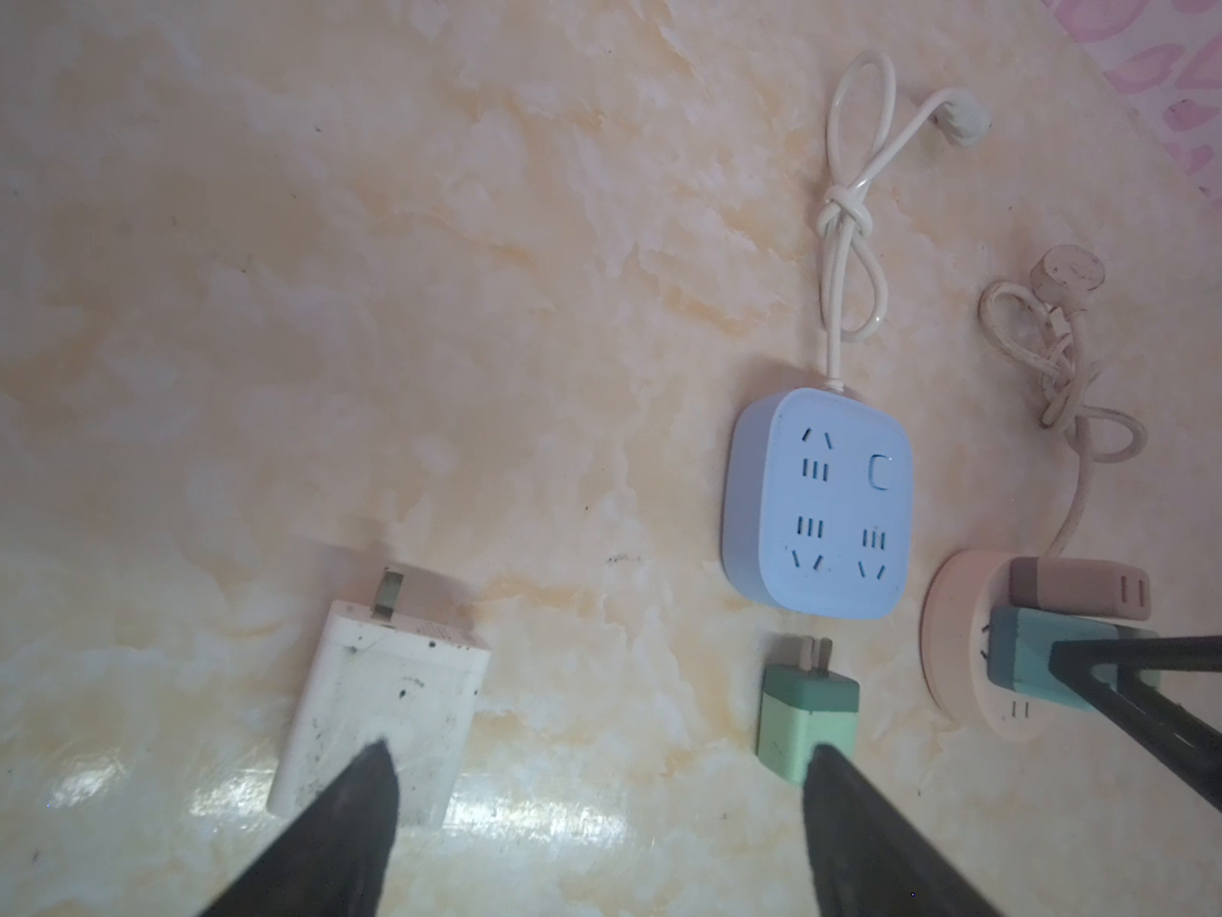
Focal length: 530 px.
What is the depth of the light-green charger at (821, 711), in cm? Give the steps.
True span ≈ 4.5 cm
Edge pixels: (762, 706), (857, 715)
Apparent span = √((857 - 762)² + (715 - 706)²) = 95 px
Depth = focal length · true span / apparent span = 530 · 4.5 / 95 = 25.1 cm
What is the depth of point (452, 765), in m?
0.175
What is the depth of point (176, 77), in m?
0.178
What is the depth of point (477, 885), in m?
0.206
